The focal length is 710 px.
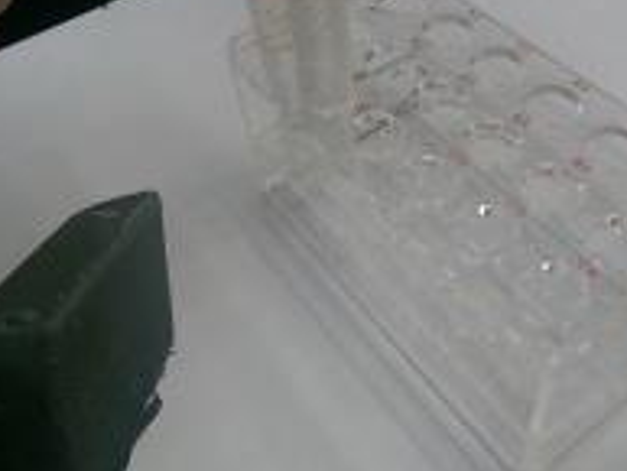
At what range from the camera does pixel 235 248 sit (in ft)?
0.909

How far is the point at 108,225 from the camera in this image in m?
0.090

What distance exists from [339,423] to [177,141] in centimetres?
15.4

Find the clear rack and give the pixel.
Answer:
(482, 209)

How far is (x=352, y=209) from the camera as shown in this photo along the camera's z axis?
221mm

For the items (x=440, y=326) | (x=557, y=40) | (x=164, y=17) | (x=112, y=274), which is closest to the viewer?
(x=112, y=274)

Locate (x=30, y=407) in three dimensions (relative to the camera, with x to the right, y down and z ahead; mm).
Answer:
(-28, 17, 71)

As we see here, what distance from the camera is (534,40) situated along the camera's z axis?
33.4 cm

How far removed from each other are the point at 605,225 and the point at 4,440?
150 millimetres

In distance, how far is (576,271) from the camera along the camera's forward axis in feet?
0.555

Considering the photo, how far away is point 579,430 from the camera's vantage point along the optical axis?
0.214m

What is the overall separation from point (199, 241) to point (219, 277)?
2.0 cm

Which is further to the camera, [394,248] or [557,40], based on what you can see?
[557,40]

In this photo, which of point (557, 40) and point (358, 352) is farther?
point (557, 40)

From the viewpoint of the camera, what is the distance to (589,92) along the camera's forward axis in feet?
0.679

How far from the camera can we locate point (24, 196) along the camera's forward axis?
1.014ft

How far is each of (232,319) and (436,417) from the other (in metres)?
0.081

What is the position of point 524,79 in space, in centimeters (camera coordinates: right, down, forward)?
(6.5, -4.8, 21.4)
